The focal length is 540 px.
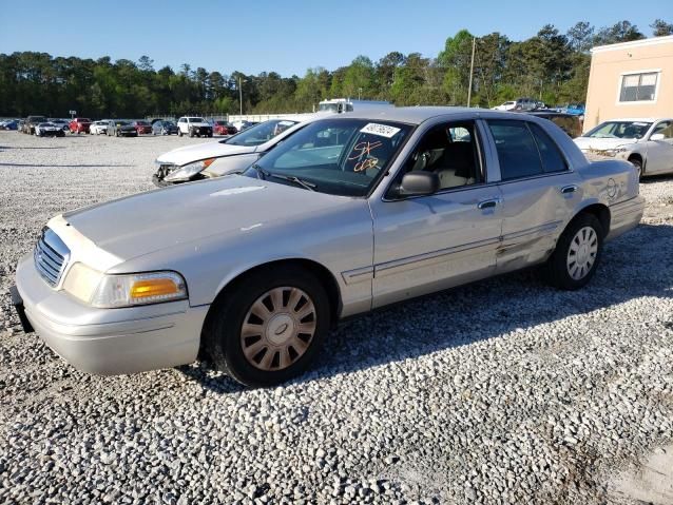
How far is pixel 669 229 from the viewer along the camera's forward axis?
735 cm

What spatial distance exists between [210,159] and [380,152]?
497cm

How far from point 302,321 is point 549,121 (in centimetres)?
304

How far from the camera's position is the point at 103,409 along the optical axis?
290cm

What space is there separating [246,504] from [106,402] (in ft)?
3.91

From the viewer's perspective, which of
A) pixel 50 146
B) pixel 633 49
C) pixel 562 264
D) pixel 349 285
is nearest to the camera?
pixel 349 285

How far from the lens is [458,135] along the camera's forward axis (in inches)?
158

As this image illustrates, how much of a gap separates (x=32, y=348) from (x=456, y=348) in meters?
2.85

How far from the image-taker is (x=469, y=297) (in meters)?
4.63

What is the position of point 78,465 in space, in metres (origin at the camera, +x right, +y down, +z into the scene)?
(-1.18, 0.97, 2.45)

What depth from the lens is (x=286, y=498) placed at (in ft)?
7.44

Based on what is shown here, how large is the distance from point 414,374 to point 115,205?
7.29 ft

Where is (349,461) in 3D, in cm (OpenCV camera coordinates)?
(6, 98, 251)

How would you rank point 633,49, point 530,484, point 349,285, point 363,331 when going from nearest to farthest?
point 530,484
point 349,285
point 363,331
point 633,49

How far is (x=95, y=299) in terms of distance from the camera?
262 cm

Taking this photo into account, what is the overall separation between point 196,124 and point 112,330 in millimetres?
43321

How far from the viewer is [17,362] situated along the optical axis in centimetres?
339

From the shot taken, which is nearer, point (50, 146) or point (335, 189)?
point (335, 189)

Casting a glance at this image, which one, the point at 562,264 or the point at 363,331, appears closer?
the point at 363,331

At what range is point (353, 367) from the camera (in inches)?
134

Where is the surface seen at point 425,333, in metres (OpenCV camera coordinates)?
(0.65, 0.59, 3.90)

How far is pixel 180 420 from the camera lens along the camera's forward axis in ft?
9.28

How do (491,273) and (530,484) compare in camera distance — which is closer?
(530,484)
